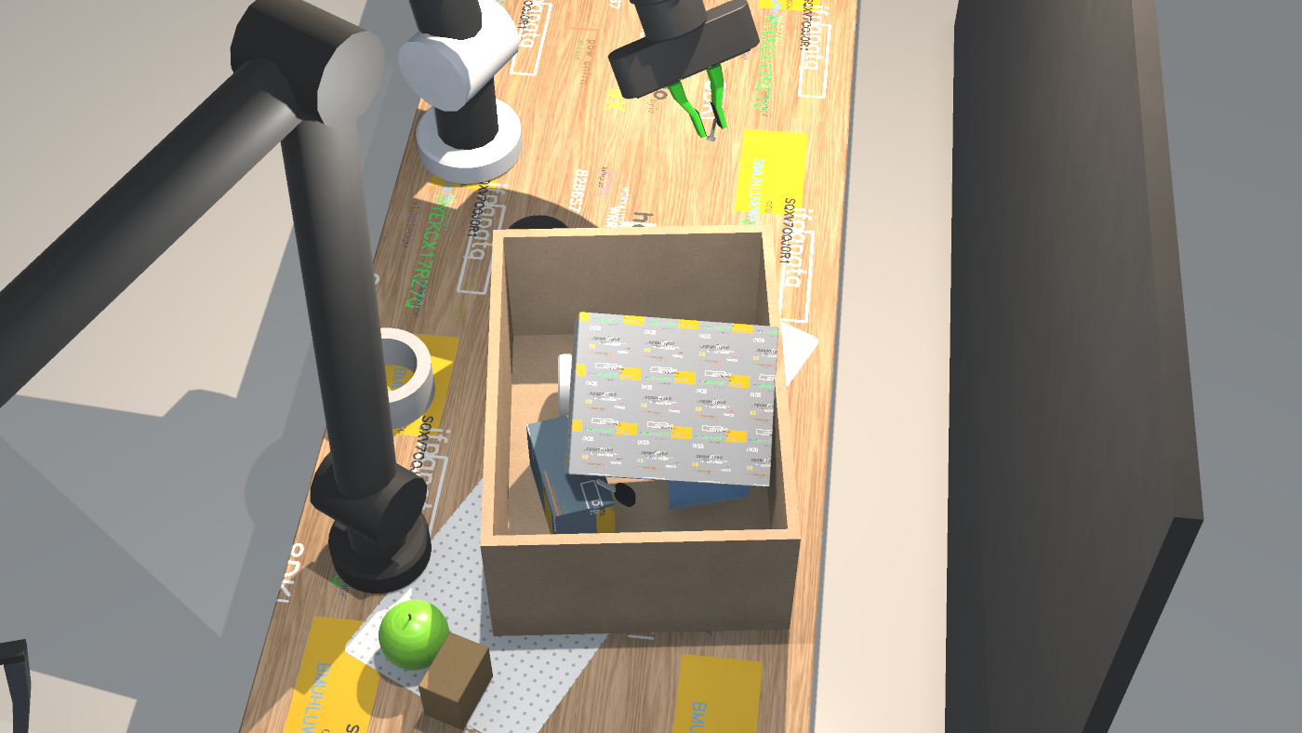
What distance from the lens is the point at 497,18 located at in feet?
6.703

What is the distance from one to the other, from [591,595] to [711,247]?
0.417 meters

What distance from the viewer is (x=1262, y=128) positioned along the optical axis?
315.8 cm

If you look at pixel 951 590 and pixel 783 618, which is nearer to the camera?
pixel 783 618

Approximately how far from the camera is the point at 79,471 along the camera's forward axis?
2.698 metres

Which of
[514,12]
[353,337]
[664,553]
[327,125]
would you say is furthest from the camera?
[514,12]

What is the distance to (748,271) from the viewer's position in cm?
192.2

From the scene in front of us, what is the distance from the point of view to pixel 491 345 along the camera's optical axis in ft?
5.831

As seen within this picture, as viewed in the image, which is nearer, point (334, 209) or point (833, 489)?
point (334, 209)

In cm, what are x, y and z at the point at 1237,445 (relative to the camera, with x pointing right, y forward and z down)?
(91.6, 272.5, 12.3)

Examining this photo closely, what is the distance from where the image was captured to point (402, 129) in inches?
124.39

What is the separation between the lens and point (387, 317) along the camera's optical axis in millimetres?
2021

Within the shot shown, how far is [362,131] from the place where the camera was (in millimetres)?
3157

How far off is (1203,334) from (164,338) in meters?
1.706

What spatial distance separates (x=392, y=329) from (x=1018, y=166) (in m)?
0.808

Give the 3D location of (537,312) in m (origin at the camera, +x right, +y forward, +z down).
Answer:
(-0.129, 1.968, -0.061)

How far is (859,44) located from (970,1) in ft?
1.013
